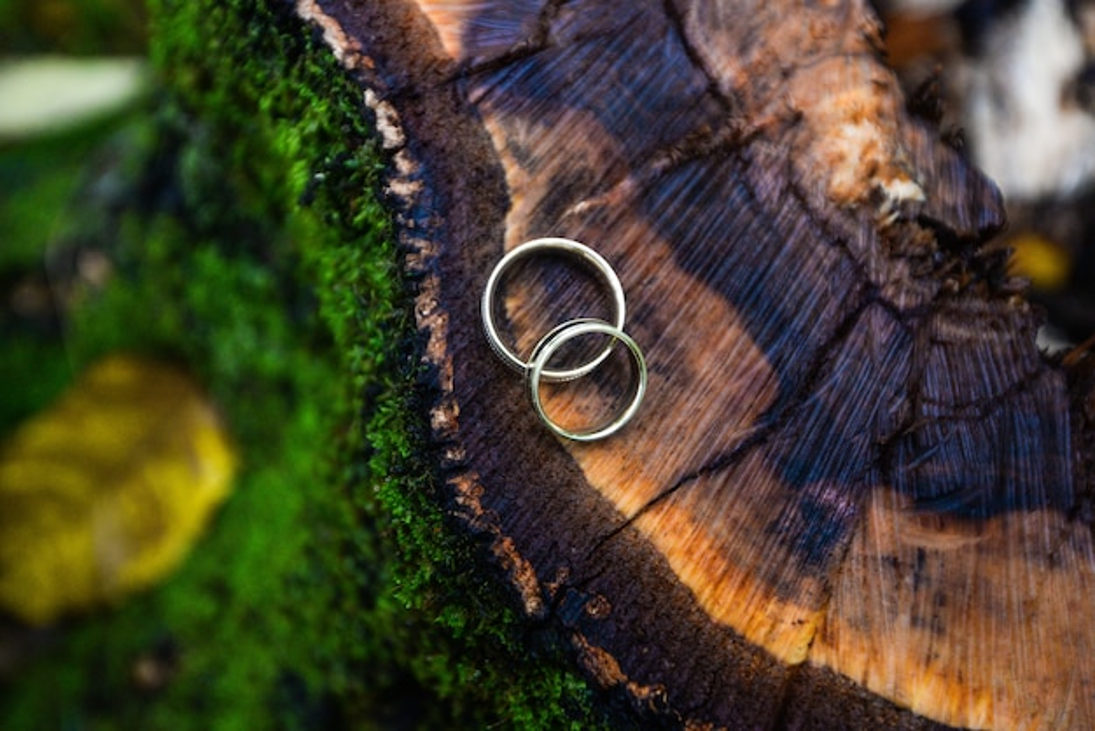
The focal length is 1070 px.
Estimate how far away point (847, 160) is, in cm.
17.1
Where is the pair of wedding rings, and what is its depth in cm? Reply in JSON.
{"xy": [565, 336], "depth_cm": 16.1}
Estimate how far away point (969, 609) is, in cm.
15.8
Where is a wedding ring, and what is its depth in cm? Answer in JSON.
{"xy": [581, 257], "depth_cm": 16.6}
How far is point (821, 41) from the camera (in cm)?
17.8
